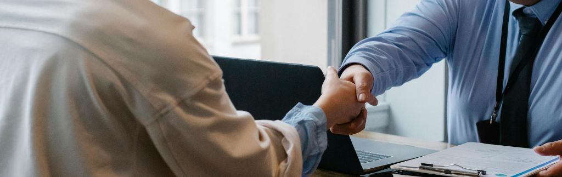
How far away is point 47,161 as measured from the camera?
796mm

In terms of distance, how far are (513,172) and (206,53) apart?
73 centimetres

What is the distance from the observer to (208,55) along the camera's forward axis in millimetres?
830

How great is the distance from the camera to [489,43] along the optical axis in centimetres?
185

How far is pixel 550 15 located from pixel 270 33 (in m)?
2.06

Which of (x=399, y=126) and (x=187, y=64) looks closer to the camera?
(x=187, y=64)

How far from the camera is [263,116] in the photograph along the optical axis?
1478 millimetres

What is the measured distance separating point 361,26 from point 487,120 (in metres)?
2.04

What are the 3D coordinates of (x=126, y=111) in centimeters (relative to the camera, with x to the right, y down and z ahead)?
(-19, 3, 77)

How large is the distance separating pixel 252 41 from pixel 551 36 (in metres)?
2.06

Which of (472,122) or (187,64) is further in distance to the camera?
(472,122)

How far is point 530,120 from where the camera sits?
65.5 inches

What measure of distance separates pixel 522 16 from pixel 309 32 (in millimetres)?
1978

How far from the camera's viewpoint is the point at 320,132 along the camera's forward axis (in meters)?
1.03

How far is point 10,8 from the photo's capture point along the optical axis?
2.62 feet

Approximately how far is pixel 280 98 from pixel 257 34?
7.15ft

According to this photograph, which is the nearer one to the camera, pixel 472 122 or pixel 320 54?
pixel 472 122

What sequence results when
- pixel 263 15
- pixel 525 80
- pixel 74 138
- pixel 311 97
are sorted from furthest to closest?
pixel 263 15 → pixel 525 80 → pixel 311 97 → pixel 74 138

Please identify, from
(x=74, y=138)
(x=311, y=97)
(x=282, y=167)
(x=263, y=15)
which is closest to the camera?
(x=74, y=138)

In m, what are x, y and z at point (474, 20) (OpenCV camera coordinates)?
(0.59, -0.21, 1.88)

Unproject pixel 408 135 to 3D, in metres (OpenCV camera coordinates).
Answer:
(0.82, 0.30, 3.96)

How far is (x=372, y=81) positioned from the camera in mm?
1727

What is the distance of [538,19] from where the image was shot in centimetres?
171
